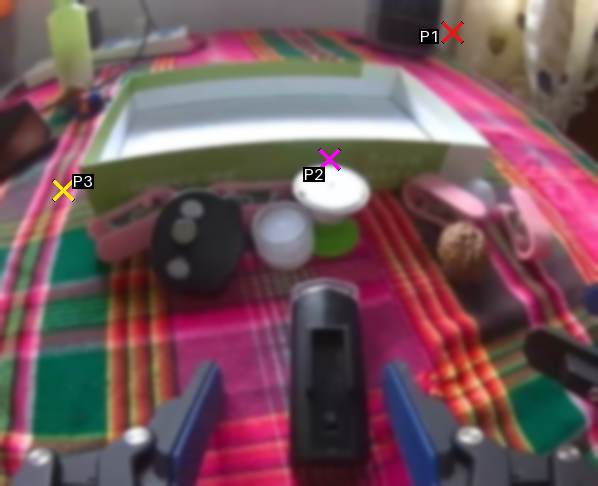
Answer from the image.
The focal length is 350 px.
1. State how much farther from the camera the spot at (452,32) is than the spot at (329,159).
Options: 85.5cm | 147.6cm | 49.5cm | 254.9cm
49.5cm
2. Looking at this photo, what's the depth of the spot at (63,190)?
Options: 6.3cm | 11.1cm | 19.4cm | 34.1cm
19.4cm
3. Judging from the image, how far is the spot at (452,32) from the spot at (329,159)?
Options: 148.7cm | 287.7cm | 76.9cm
76.9cm
